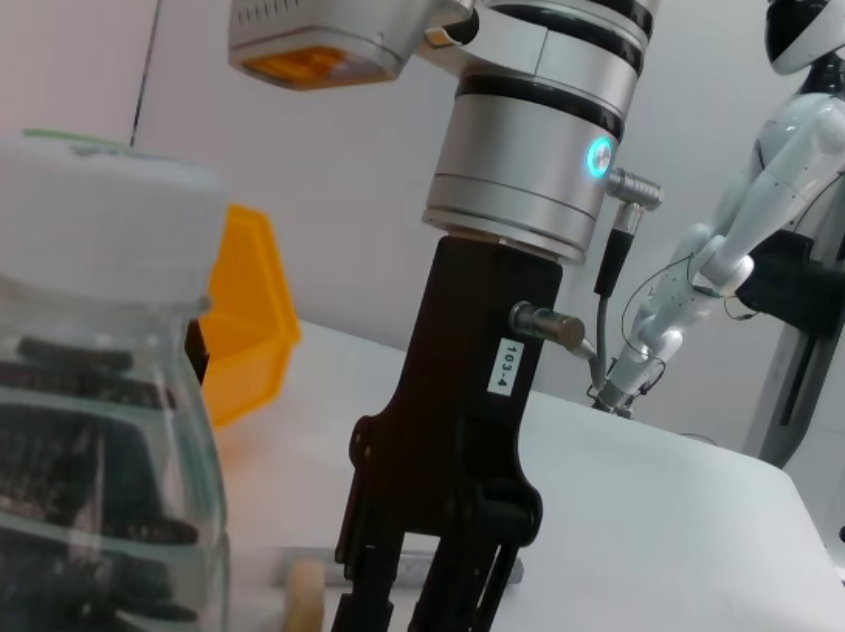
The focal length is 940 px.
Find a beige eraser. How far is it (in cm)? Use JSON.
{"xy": [304, 607], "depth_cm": 33.0}
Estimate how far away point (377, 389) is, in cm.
65.4
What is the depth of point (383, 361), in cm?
72.8
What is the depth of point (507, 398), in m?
0.319
